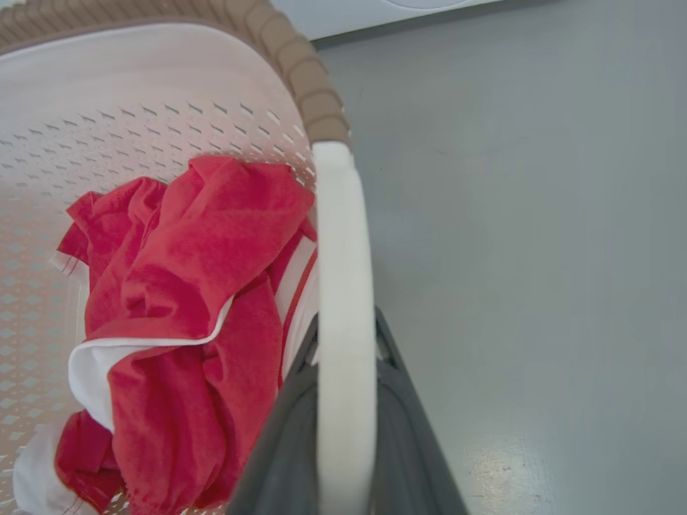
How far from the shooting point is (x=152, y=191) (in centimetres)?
22.1

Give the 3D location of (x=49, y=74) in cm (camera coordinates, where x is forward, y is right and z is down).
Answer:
(13.9, -12.2, -7.6)

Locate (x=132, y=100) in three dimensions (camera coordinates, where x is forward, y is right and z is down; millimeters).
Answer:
(159, -97, -72)

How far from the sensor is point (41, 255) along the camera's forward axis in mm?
255

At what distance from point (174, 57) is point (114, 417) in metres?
0.150

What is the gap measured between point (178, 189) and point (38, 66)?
77 millimetres

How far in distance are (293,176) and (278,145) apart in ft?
0.060

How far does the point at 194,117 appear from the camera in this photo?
16.5cm

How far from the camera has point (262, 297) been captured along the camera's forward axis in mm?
170

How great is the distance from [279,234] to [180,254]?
0.044 metres

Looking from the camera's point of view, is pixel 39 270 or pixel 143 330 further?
pixel 39 270

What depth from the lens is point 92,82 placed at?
5.75 inches

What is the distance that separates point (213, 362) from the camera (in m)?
0.161

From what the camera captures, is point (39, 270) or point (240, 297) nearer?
point (240, 297)

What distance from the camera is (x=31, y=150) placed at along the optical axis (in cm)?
19.2

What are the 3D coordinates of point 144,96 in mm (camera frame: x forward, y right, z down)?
(155, -89, -72)

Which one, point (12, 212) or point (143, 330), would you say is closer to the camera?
point (143, 330)

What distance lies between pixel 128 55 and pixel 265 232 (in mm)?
87

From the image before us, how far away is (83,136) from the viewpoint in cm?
18.5

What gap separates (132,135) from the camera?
0.610 feet

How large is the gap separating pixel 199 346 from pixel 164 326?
20mm
